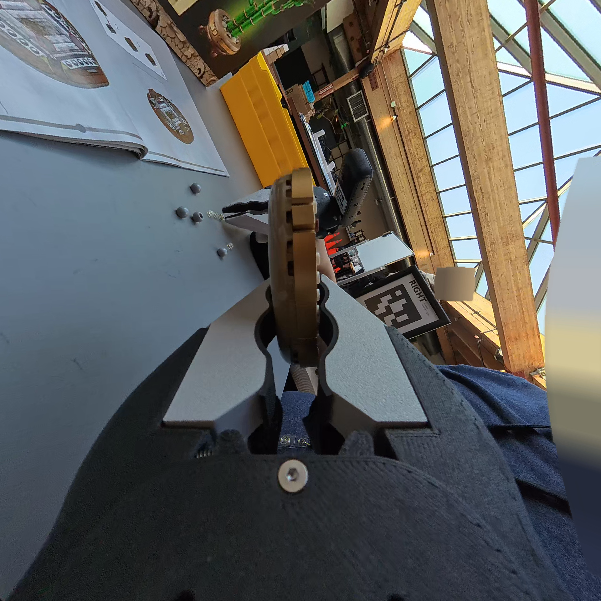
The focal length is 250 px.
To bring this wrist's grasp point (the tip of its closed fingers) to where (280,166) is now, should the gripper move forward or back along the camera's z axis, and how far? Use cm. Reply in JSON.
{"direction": "forward", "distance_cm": 38.9}

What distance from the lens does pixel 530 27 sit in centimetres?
319.1

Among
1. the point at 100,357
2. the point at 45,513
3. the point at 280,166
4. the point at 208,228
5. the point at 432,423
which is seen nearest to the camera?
the point at 432,423

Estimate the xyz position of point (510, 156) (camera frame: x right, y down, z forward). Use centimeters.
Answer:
(306.8, -210.4, 368.1)

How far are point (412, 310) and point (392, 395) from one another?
0.88 meters

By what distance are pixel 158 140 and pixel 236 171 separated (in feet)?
0.67

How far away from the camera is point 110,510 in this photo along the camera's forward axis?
49 mm

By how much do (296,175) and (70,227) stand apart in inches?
5.02

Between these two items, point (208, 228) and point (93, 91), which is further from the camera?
point (208, 228)

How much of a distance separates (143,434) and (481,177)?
5.12 metres

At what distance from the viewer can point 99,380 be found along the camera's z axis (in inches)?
4.82

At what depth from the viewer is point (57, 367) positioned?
0.11 metres

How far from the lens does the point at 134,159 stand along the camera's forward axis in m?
0.20

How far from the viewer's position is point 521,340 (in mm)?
4748

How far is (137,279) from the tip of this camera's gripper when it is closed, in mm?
106

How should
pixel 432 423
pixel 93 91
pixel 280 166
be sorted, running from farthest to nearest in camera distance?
pixel 280 166 > pixel 93 91 > pixel 432 423

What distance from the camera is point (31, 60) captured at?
136mm

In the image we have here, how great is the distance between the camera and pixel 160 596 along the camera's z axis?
37mm

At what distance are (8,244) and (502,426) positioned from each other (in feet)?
1.27

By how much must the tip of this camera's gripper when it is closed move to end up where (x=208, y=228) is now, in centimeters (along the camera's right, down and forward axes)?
(-9.9, -6.4, 12.2)

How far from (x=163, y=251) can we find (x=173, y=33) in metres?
0.34

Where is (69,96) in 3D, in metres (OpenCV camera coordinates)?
(-0.137, -0.121, 0.149)

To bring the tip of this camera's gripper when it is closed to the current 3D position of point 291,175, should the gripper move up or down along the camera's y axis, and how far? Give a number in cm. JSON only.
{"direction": "up", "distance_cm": 3.5}

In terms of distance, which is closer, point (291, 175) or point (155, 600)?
point (155, 600)

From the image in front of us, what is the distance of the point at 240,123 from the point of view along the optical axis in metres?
0.53

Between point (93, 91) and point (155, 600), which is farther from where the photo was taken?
point (93, 91)

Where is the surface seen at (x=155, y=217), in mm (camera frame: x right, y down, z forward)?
(-115, -66, 200)
